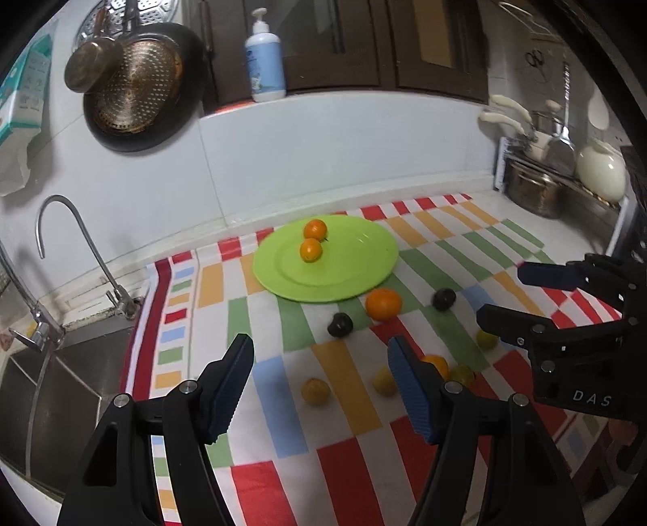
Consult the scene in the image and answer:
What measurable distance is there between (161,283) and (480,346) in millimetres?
504

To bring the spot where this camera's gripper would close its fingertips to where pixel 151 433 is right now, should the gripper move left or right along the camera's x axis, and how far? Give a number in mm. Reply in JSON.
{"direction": "left", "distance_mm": 58}

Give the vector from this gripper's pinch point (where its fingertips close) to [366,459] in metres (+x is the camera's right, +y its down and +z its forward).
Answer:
(0.039, 0.119, 0.032)

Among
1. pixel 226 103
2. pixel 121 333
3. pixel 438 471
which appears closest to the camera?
pixel 438 471

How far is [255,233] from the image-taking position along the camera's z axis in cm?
43.8

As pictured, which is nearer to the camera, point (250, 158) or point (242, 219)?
point (250, 158)

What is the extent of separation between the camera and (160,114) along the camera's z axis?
24.9 cm

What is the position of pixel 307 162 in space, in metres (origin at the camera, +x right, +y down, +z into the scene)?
(-0.024, -0.201, 0.414)

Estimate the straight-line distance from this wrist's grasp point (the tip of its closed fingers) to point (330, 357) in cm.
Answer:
13.0

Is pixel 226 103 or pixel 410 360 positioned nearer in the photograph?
pixel 410 360

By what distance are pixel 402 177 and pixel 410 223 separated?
12.3 centimetres

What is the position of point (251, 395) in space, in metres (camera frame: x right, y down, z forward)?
(-0.069, 0.121, 0.221)

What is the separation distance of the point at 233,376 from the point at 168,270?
41.1 centimetres

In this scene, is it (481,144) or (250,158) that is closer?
(250,158)

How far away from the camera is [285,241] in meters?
0.414

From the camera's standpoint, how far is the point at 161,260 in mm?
401

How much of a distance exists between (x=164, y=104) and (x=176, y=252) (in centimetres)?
26.5

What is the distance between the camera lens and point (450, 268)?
0.334m

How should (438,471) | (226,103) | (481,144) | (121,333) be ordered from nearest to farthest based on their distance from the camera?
(438,471), (121,333), (226,103), (481,144)

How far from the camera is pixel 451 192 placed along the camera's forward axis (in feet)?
1.734

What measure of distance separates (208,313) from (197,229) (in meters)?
0.183

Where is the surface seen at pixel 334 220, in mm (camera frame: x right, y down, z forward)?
(25, -98, 445)

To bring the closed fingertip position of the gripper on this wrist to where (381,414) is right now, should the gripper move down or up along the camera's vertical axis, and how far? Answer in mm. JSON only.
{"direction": "down", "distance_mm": 91}

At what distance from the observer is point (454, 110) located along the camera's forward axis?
0.417 m

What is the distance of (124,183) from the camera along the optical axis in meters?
0.312

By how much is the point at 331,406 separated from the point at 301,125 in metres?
0.413

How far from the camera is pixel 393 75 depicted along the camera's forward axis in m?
0.399
